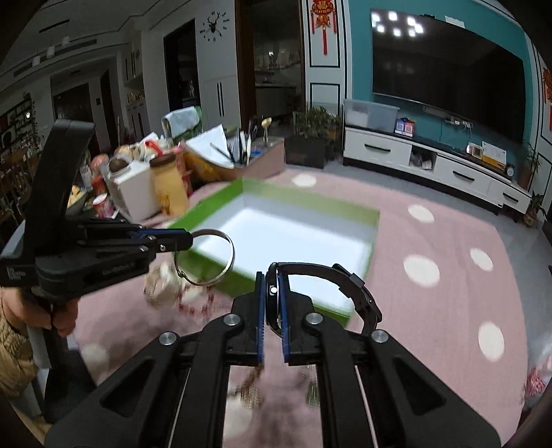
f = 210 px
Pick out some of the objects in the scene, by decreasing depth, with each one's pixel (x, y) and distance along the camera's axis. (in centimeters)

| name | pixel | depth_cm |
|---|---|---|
| green potted plant | [334, 149] | 194.7 |
| green potted plant | [308, 147] | 176.6 |
| clear plastic storage bin | [375, 116] | 147.8 |
| white paper | [201, 144] | 57.6 |
| yellow jar | [172, 198] | 43.5 |
| green and white box | [266, 224] | 41.6 |

